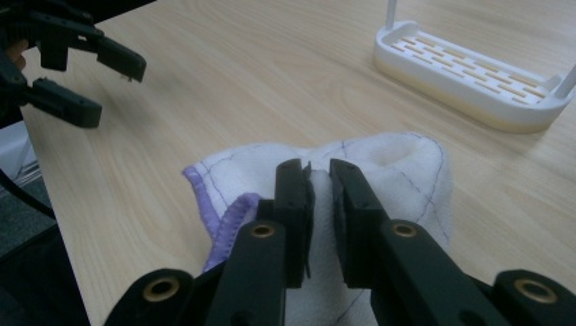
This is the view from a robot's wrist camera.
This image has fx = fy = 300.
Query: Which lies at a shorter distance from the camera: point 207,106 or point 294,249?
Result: Point 294,249
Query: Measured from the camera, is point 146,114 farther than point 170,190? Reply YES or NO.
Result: YES
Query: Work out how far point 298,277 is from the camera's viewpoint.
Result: 7.6 centimeters
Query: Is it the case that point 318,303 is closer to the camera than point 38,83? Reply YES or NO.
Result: YES
